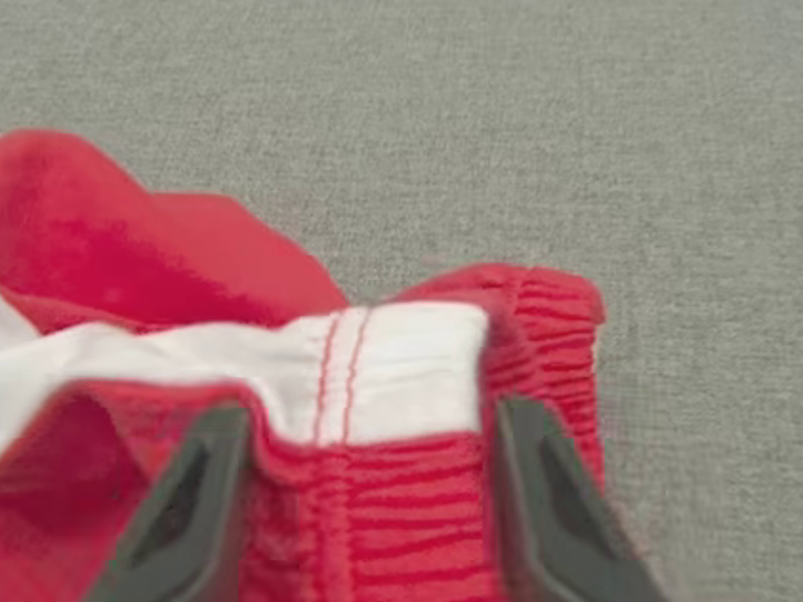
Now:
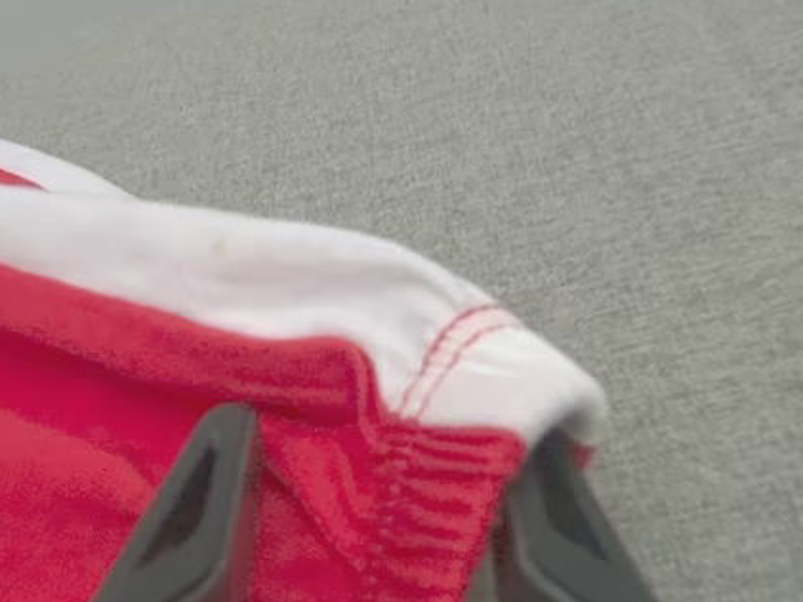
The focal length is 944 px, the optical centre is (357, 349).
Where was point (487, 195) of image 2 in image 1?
[678, 218]
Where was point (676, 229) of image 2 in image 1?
out of view
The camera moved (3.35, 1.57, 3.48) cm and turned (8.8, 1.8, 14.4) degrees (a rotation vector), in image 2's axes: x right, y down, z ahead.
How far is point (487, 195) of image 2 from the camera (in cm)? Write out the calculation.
In image 1: (678, 218)
Lens distortion: small
With the camera's turn undone = (678, 218) rotated by (-8.8, -1.8, -14.4) degrees = (617, 293)
Disparity in x = 617 - 487 = 130 px
Pixels from centre = 617 - 357 = 260 px
Depth = (focal length * move right - pixels from centre * move ahead) / disparity = (944 * 3.35 - 260 * 3.48) / 130 = (3162.4 - 904.8) / 130 = 2257.6 / 130 = 17.4 cm
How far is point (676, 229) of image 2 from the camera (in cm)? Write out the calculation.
In image 1: out of view, so can't triangulate
Depth by eye ~ 15.4 cm
